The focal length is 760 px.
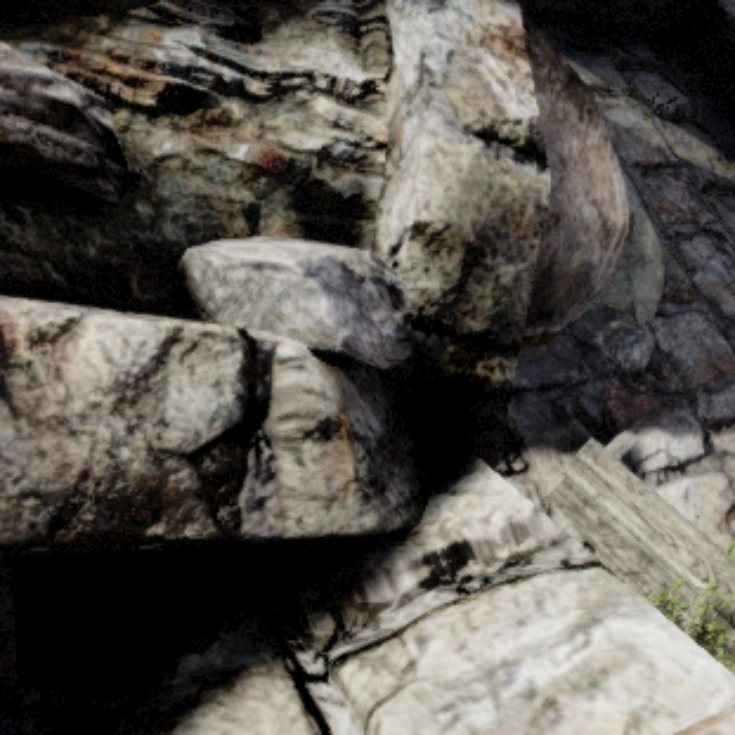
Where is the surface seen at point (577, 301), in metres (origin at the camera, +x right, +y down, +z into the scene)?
(0.42, -0.13, 1.44)

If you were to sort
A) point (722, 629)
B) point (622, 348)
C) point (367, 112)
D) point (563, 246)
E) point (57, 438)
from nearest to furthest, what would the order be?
point (57, 438) < point (367, 112) < point (563, 246) < point (722, 629) < point (622, 348)

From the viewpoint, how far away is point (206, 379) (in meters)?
1.03

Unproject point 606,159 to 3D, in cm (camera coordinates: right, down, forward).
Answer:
(49, -42, 149)

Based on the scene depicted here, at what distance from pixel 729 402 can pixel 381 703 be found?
6.65 metres

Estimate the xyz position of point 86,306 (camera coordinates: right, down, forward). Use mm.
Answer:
(-362, -80, 1099)

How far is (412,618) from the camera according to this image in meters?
1.05

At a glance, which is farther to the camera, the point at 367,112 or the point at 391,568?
the point at 367,112

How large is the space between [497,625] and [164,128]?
83 centimetres

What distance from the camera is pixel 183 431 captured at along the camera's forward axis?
1009mm

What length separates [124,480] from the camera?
969 mm

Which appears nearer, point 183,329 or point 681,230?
point 183,329

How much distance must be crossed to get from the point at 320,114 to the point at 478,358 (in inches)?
18.5

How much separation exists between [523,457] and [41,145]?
5.09 meters

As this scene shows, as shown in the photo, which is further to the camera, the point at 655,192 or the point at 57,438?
the point at 655,192

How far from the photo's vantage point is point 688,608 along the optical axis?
16.8 ft

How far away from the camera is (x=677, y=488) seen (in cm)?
596

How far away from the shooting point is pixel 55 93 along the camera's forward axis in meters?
1.03

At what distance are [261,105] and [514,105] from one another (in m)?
0.42

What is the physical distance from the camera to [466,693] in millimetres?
920

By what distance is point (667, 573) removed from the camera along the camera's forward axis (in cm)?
519

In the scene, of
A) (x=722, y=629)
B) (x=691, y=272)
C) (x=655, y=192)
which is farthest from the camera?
(x=655, y=192)

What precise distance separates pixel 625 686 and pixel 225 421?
0.60 metres
